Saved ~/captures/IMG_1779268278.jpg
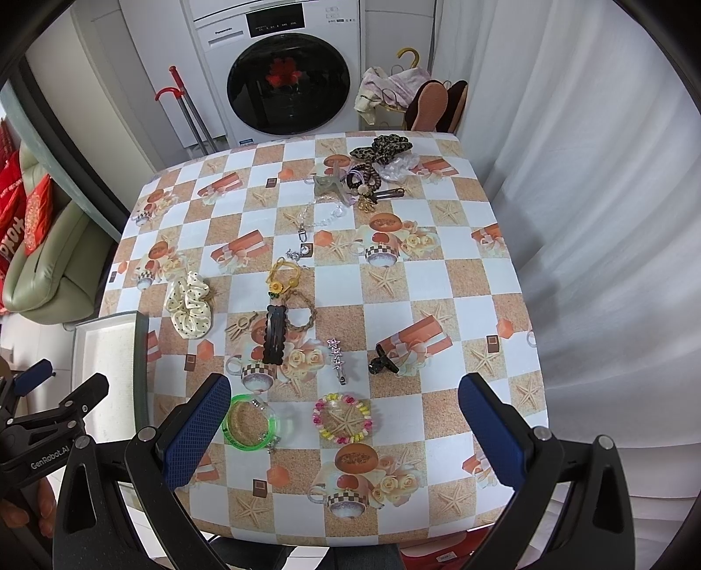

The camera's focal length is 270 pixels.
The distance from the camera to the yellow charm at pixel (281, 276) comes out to 395 mm.
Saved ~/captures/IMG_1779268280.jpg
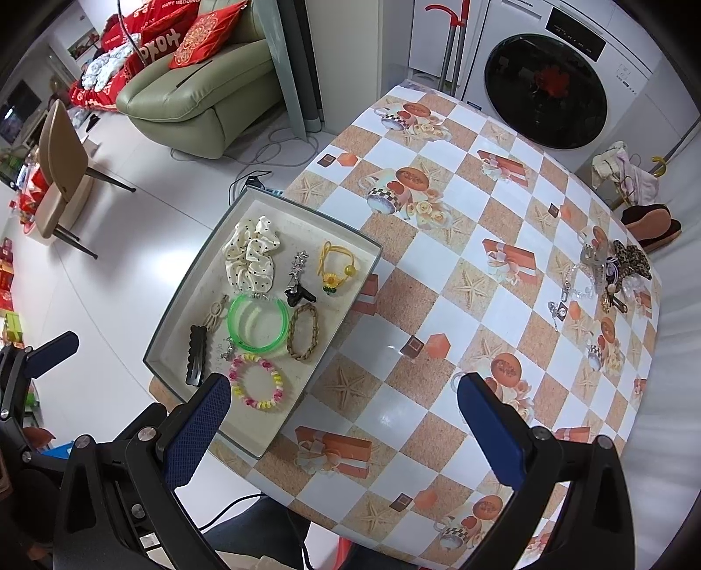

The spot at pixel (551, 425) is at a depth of 273 mm.
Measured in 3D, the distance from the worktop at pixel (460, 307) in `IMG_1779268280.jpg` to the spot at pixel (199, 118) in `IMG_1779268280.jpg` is 977 mm.
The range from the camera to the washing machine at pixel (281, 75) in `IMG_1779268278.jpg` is 746 mm.
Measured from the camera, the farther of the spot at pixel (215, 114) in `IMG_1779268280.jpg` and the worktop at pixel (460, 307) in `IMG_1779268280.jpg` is the spot at pixel (215, 114) in `IMG_1779268280.jpg`.
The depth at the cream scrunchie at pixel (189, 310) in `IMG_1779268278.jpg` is 361 mm.
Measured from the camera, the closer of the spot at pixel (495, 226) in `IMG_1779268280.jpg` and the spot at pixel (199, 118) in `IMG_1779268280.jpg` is the spot at pixel (495, 226) in `IMG_1779268280.jpg`.
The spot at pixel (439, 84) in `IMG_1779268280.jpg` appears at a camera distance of 662 mm.
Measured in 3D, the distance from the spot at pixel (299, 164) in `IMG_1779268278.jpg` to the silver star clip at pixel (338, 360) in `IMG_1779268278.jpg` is 383 mm.
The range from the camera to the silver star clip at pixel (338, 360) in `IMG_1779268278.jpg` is 344 mm.
